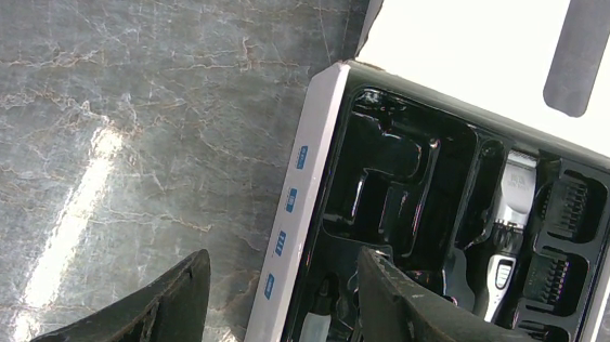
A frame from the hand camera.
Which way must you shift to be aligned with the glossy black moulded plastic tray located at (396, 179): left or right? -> Right.
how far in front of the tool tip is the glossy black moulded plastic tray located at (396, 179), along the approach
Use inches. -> 5.4 in.
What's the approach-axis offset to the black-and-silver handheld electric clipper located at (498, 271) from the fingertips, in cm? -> 8.3 cm.
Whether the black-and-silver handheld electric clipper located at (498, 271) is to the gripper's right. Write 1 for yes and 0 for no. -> 1
